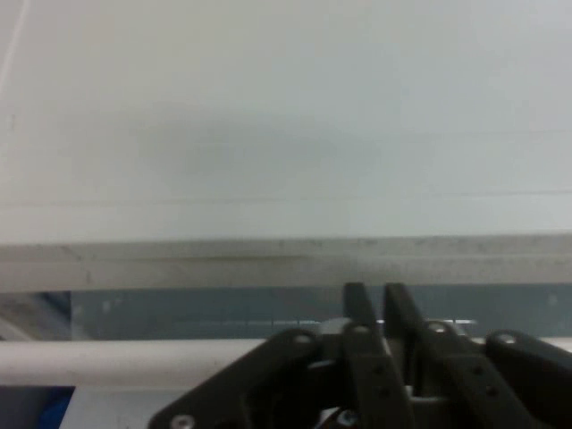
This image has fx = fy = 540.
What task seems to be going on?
The gripper seems to be reaching for or working at the white bar, perhaps to pull or push it.
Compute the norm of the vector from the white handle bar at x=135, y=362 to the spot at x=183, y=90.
about 13.8 centimeters
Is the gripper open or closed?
Nearly closed
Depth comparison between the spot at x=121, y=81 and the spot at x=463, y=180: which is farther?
the spot at x=121, y=81
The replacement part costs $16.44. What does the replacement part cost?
The replacement part costs $16.44.
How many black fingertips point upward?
Two
